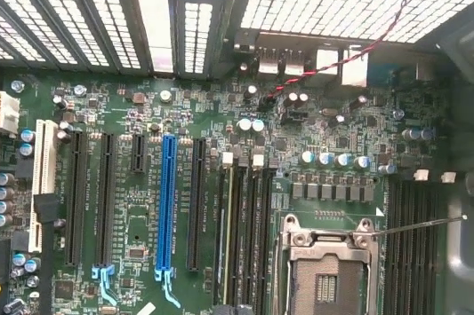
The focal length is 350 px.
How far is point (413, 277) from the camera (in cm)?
25.4
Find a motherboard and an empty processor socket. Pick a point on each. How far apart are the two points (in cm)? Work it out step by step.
Motherboard: pixel (142, 200), depth ≈ 24.3 cm
Empty processor socket: pixel (325, 284), depth ≈ 25.0 cm
Offset across the image ≈ 14.3 cm
Depth offset = 25.0 - 24.3 = 0.7 cm
Total distance = sqrt(offset across the image^2 + depth offset^2) = sqrt(14.3^2 + 0.7^2) = 14.3 cm
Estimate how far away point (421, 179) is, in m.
0.239
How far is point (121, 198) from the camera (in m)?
0.242
